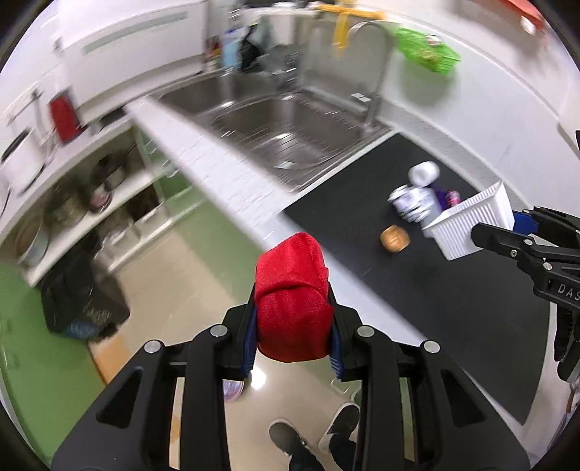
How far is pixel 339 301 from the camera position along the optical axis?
0.807 ft

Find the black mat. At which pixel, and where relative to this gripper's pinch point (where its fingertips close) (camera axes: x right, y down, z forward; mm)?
(453, 326), offset (228, 92, 97)

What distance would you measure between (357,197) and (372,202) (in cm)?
2.5

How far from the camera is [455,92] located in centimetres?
35.5

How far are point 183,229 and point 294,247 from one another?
1.32m

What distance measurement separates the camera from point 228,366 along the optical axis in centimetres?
6.2

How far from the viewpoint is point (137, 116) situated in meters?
0.49

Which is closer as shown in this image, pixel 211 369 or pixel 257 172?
pixel 211 369

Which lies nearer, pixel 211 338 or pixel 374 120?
pixel 211 338

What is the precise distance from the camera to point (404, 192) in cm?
30.3

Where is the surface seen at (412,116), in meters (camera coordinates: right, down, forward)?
(0.341, -0.328, 0.485)

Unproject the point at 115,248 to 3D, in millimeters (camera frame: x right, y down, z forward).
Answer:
(-949, 73, 942)

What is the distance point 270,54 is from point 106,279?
1.29 metres

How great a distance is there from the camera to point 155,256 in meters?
1.14

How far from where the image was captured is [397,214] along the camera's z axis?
1.084 feet

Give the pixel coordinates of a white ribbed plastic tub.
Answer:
[468, 221]

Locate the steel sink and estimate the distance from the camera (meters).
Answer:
(276, 120), 0.623 meters

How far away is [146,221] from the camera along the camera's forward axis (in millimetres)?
1042

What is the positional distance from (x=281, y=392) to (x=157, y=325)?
0.69 meters
